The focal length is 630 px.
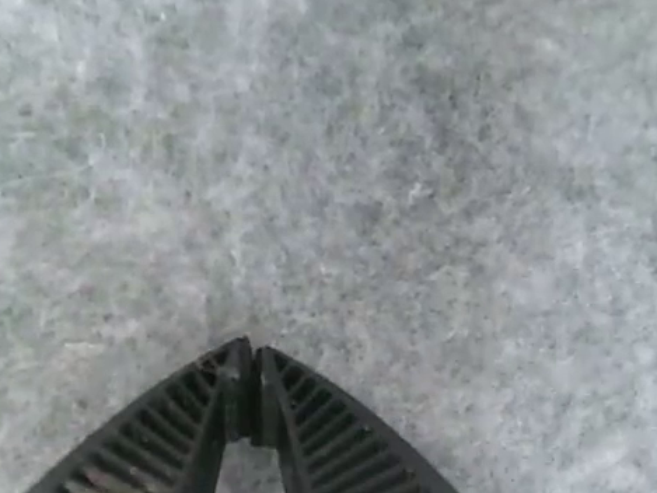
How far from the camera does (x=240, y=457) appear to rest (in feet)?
0.383

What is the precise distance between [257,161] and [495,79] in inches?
2.06

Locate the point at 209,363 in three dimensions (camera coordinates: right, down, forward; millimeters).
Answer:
(-21, 21, 111)

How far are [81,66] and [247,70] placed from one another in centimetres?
2.9

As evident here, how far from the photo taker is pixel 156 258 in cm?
11.3

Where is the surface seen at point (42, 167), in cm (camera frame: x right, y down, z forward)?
(-4.9, -1.4, 10.8)

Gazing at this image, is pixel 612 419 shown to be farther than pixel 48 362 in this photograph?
Yes

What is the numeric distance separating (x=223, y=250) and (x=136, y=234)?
0.016 metres

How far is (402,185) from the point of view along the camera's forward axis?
0.415 ft

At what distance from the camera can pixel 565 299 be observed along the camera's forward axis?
0.137 metres

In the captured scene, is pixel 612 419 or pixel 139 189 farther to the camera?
pixel 612 419

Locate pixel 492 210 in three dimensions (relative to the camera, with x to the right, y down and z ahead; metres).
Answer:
(0.034, -0.007, 0.132)

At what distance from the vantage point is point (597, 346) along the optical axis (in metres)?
0.140

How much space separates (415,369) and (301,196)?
0.042m

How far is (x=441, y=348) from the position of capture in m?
0.130

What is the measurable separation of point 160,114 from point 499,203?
7.0cm

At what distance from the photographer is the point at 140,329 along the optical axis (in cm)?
11.3

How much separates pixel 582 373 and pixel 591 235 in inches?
1.17

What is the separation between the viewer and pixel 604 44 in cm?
13.8

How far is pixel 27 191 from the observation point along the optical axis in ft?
0.352
